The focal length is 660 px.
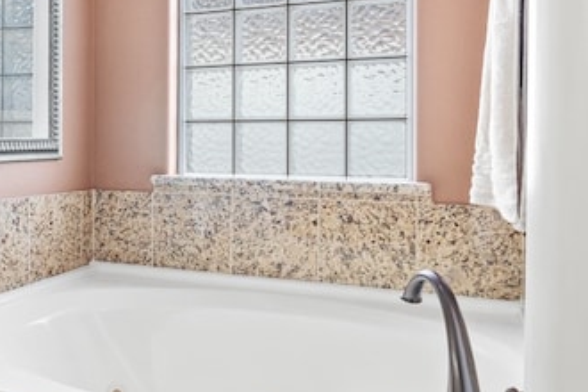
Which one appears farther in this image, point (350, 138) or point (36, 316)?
point (350, 138)

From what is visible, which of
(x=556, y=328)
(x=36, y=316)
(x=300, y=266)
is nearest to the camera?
(x=556, y=328)

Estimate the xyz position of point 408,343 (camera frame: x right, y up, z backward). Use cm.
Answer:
(33, -43, -211)

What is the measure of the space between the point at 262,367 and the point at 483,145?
3.22 ft

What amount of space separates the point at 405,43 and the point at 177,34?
3.00 feet

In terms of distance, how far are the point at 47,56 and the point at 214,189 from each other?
82 centimetres

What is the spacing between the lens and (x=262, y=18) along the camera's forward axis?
8.59 ft

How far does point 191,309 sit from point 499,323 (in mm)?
980

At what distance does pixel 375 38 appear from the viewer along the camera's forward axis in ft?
8.21

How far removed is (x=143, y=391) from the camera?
222 cm

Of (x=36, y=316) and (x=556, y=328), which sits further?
(x=36, y=316)

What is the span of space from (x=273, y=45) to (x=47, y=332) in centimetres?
137

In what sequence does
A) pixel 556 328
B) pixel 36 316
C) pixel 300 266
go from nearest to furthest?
pixel 556 328 < pixel 36 316 < pixel 300 266

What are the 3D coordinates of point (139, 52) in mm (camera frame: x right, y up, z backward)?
(-635, 592, -2642)

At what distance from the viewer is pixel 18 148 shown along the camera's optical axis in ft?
7.30

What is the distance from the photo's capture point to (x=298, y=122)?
8.60ft

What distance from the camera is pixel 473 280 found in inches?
91.5

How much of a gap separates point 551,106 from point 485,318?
1.38m

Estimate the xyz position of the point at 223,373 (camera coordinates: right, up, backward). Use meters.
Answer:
(-0.24, -0.58, -2.25)

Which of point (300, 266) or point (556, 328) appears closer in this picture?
point (556, 328)

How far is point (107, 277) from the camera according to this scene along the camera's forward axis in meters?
2.61

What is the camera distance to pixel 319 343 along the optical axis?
2185mm

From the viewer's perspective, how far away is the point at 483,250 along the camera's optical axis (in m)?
2.31
